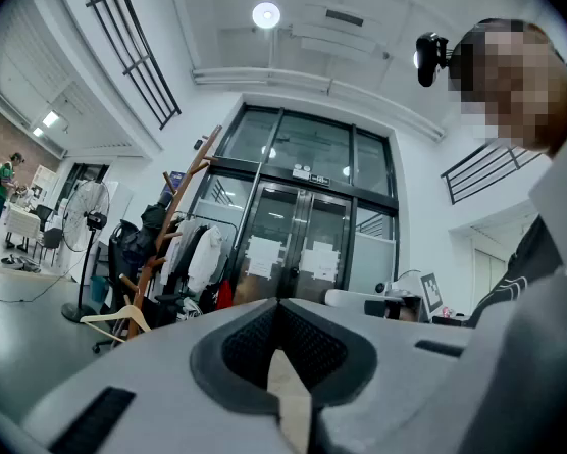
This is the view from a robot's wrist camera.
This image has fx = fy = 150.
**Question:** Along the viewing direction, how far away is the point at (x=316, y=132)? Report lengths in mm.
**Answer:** Its depth is about 2922 mm.

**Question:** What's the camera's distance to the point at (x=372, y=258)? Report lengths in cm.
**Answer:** Somewhere near 226.0 cm.

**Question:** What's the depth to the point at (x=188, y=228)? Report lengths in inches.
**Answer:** It's roughly 66.7 in from the lens.

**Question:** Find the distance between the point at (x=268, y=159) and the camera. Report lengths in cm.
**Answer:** 260.7 cm, roughly.

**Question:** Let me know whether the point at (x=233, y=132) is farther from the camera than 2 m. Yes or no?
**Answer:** Yes

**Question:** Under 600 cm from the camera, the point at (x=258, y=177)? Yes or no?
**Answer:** Yes

